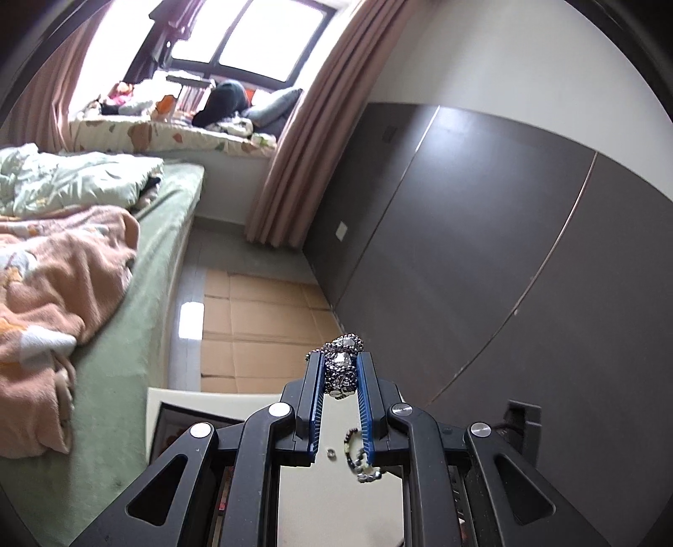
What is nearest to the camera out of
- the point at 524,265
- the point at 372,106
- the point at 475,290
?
the point at 524,265

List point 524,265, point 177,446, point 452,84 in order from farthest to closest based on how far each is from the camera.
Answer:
1. point 452,84
2. point 524,265
3. point 177,446

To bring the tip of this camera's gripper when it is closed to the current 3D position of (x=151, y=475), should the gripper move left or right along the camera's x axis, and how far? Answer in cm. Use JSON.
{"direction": "left", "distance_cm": 5.0}

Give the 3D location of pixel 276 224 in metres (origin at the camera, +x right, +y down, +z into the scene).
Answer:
(-0.395, -0.432, 1.584)

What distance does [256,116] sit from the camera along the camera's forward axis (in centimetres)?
141.1

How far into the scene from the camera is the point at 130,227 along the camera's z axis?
1.462ft

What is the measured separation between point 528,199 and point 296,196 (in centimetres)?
127.7

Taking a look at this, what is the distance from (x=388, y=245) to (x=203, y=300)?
868 millimetres

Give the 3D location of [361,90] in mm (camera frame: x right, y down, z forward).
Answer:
(142, -1224, 1217)

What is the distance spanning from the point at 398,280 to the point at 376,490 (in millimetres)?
822

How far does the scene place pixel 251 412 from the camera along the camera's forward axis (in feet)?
1.07

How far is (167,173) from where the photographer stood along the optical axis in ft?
3.04

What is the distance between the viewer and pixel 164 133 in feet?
3.46

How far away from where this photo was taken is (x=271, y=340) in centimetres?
106.9

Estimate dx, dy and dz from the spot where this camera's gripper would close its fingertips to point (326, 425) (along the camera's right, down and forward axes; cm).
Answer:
(-1.8, 16.9, 23.1)

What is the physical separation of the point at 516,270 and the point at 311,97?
4.352 feet

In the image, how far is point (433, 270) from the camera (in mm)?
876

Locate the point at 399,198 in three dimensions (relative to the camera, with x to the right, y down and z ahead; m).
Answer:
(0.268, -0.415, 1.067)

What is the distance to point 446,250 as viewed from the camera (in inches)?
32.66

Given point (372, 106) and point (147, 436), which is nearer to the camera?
point (147, 436)

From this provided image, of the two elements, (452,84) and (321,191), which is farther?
(321,191)

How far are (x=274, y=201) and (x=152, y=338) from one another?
128.2cm

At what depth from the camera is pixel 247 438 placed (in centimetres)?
6.4

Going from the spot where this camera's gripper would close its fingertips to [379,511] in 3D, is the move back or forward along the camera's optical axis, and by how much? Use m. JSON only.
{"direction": "forward", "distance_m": 0.130}

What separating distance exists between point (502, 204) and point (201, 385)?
113.4cm

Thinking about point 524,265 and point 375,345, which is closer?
point 524,265

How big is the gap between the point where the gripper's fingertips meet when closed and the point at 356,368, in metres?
0.02
